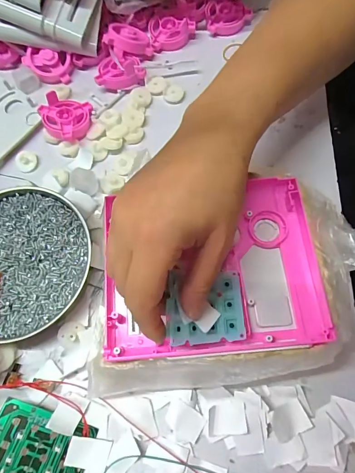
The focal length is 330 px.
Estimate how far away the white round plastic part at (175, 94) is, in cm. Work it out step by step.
Opposite edges: (163, 94), (184, 94)
True span ≈ 2.4 cm
Apparent span = 184 − 163 = 21 px
Depth = focal length × true span ÷ apparent span = 330 × 2.4 ÷ 21 = 37.7 cm
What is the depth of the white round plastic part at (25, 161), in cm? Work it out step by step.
Opposite edges: (15, 161), (38, 161)
True span ≈ 2.4 cm
Apparent span = 38 − 15 = 23 px
Depth = focal length × true span ÷ apparent span = 330 × 2.4 ÷ 23 = 34.4 cm
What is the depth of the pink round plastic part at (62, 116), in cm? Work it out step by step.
Opposite edges: (37, 108), (90, 126)
True span ≈ 5.9 cm
Apparent span = √((90 − 37)² + (126 − 108)²) = 56 px
Depth = focal length × true span ÷ apparent span = 330 × 5.9 ÷ 56 = 34.8 cm
